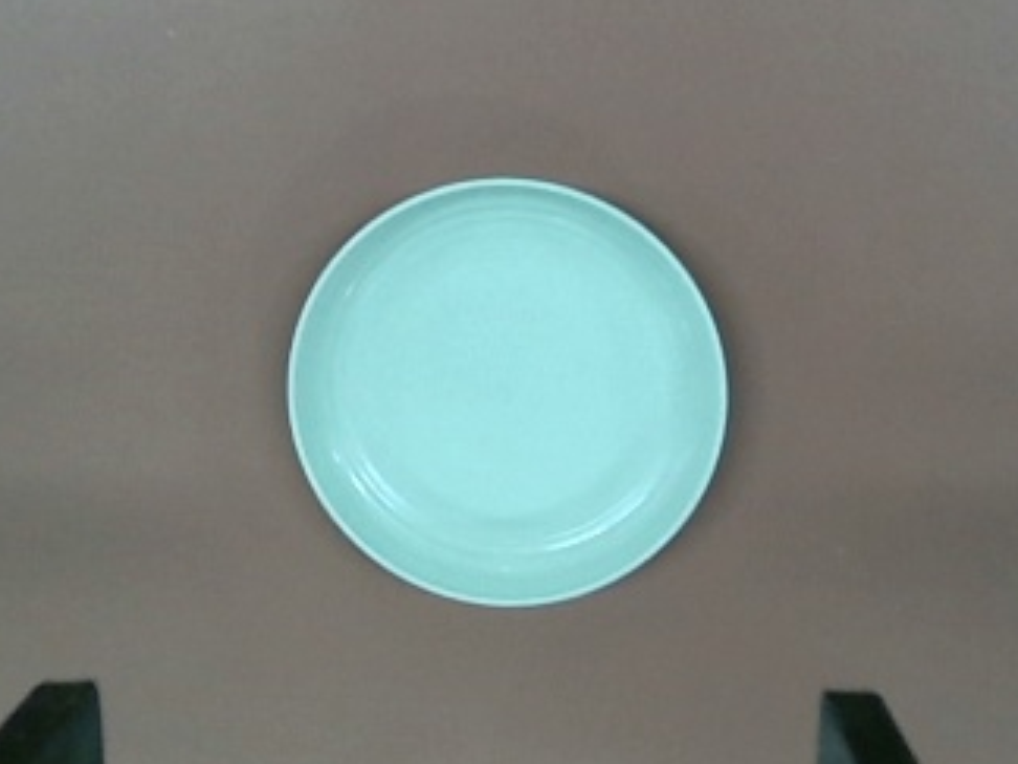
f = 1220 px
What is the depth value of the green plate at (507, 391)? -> 0.568 m.
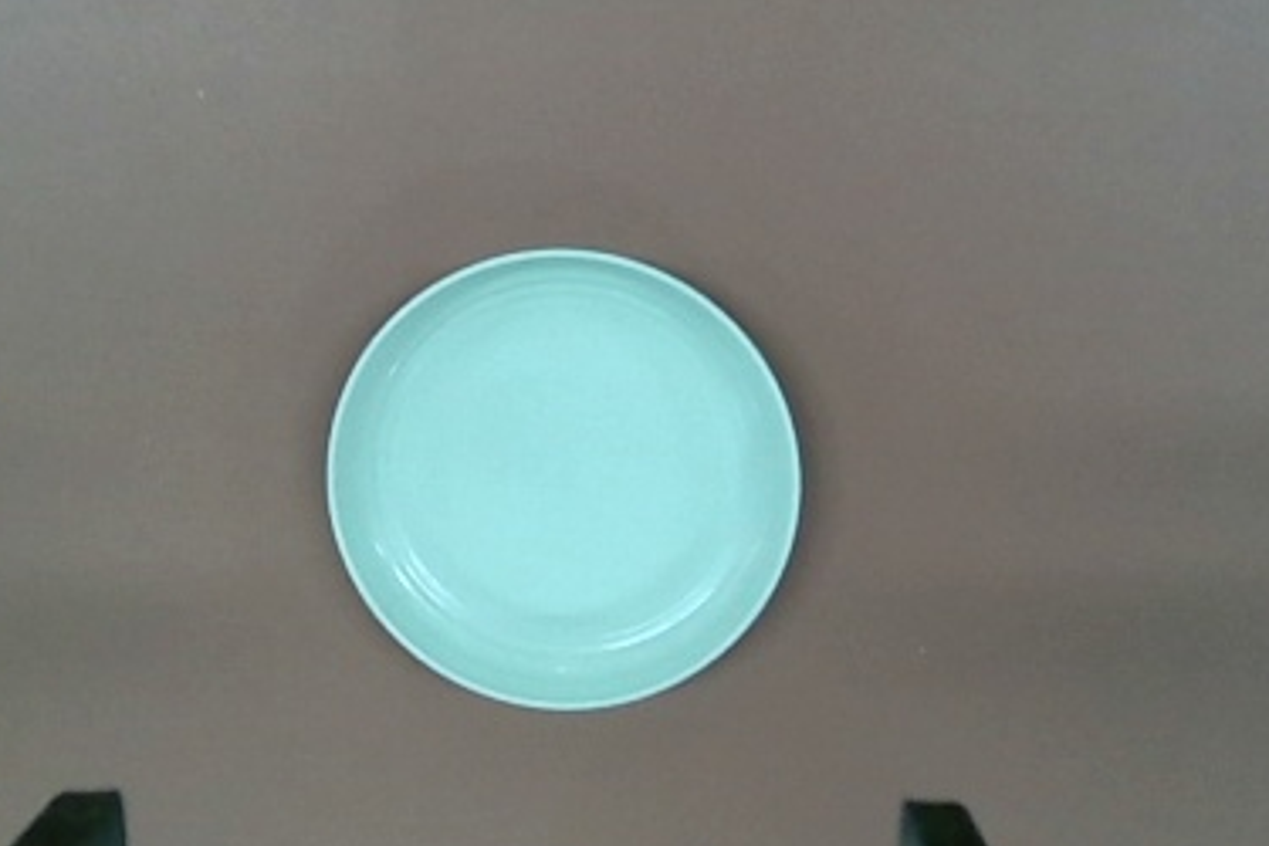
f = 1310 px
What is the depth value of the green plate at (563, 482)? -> 0.568 m.
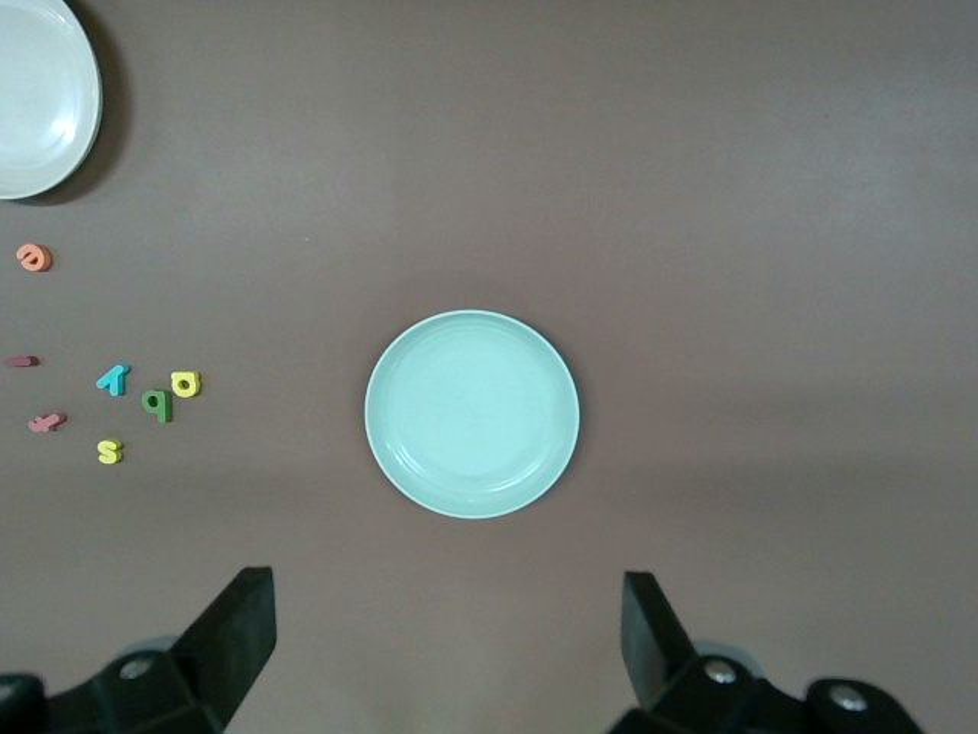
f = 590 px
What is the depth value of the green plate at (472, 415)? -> 0.566 m.
